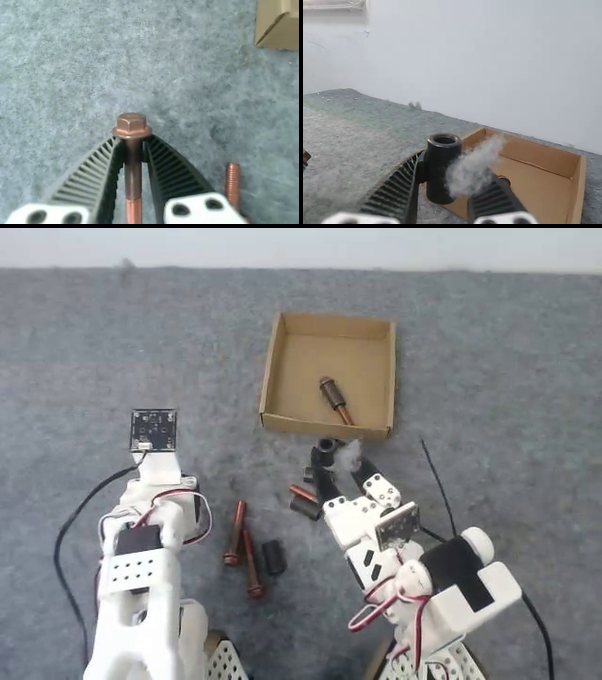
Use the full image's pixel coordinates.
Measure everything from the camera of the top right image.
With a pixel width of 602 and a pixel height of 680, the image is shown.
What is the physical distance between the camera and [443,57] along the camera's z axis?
47.4cm

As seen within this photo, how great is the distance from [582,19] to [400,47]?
389 mm

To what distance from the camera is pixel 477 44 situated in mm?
430

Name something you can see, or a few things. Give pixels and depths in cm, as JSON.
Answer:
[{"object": "sleeve", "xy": [439, 161], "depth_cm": 11.1}]

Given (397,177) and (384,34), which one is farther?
(384,34)

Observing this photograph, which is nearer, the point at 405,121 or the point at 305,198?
the point at 305,198

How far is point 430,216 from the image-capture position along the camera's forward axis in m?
0.214

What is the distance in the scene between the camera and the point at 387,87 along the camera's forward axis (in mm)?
578

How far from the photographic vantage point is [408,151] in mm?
335

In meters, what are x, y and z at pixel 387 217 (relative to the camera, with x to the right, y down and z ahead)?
(-0.025, 0.037, 0.075)

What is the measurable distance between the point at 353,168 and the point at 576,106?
0.372 metres

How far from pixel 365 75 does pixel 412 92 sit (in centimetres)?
16.8

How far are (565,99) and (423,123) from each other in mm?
281

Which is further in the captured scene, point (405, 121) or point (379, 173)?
point (405, 121)

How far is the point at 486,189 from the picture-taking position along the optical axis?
9.2cm

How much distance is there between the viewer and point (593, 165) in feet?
1.101

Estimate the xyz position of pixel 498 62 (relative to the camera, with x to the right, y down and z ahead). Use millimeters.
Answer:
(82, -100, 419)

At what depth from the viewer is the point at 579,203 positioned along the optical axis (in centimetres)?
19.1
